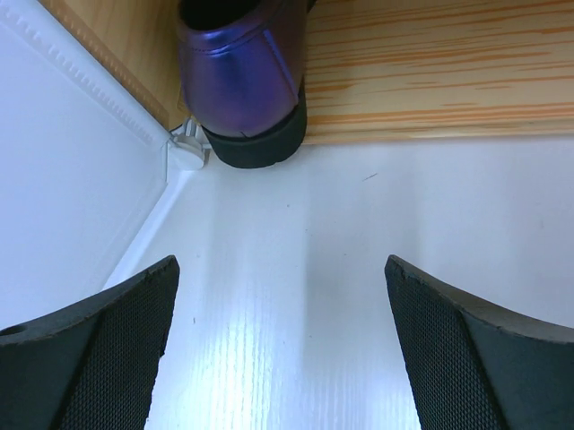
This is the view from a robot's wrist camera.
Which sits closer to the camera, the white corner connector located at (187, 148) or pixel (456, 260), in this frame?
pixel (456, 260)

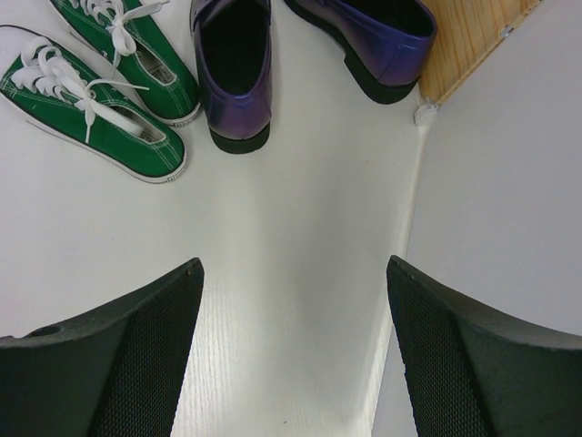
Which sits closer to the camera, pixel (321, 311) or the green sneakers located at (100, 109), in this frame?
the green sneakers located at (100, 109)

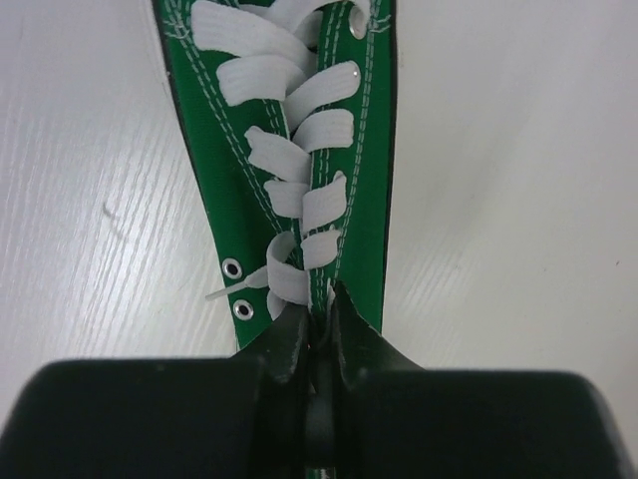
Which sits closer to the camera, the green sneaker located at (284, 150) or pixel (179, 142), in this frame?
the green sneaker located at (284, 150)

